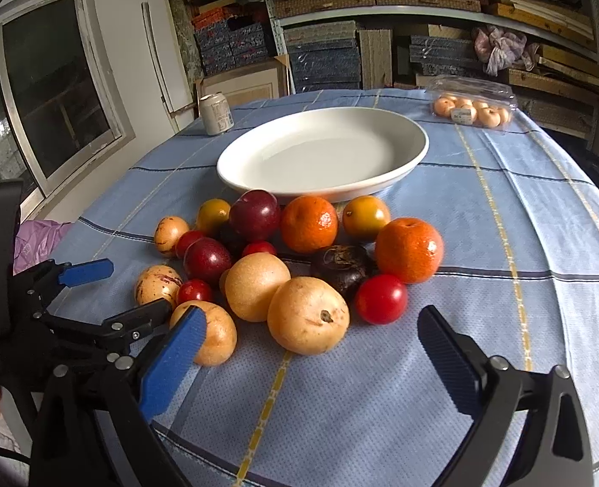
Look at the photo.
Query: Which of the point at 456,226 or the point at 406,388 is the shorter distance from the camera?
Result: point at 406,388
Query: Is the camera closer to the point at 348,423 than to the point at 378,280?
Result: Yes.
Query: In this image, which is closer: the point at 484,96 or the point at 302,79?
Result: point at 484,96
